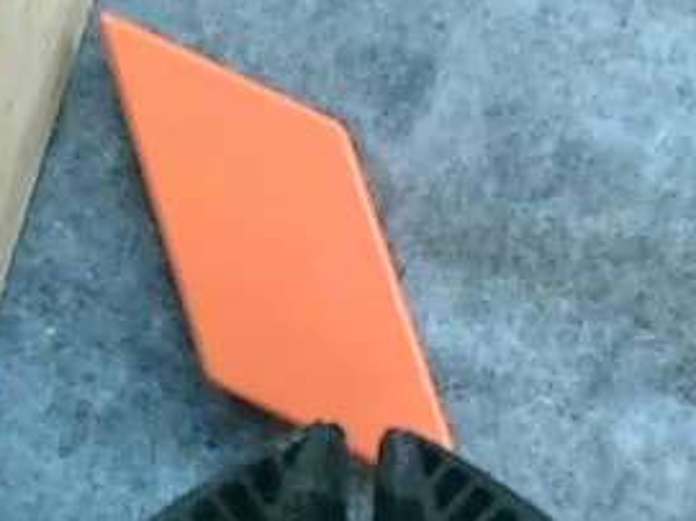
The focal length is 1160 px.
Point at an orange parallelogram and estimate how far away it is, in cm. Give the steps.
Position in the image: (273, 227)
Endpoints: (170, 265), (372, 198)
Size in pixels = sqrt((372 - 170)**2 + (265 - 198)**2) = 213 px
Real size ~ 2.5 cm
Depth = focal length * real size / size in pixels = 1160 * 2.5 / 213 = 13.6 cm
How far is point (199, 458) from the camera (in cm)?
14.2
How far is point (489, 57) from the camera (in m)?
0.157
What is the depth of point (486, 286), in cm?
15.0
